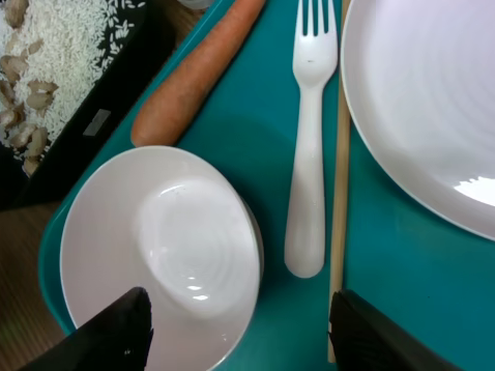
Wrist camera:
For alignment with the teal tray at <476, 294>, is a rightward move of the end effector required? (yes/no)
Yes
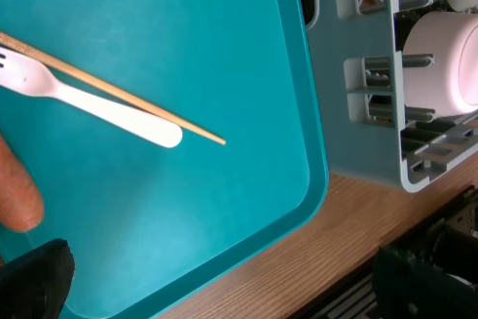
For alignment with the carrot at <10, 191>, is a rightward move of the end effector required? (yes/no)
No
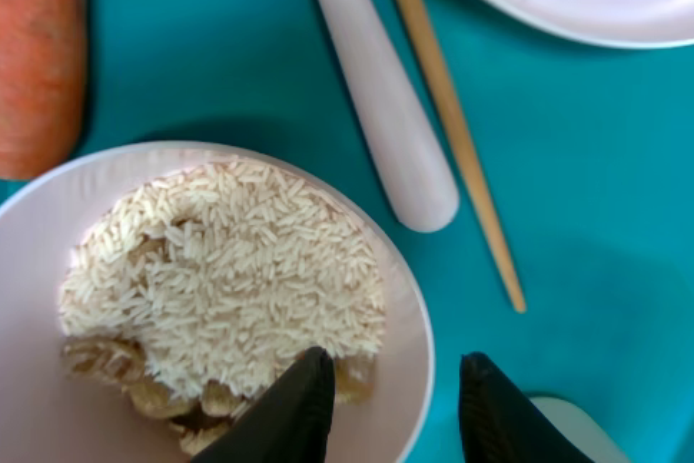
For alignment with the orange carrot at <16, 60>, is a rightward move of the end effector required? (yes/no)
No
